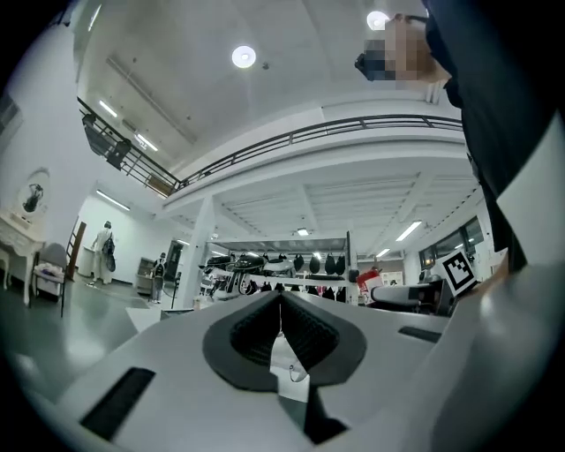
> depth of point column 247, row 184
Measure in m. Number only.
1.83
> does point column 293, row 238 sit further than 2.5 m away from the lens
Nope
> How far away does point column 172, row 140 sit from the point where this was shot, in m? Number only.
4.35
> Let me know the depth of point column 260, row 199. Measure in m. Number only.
2.59
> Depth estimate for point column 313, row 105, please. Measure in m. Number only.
2.54
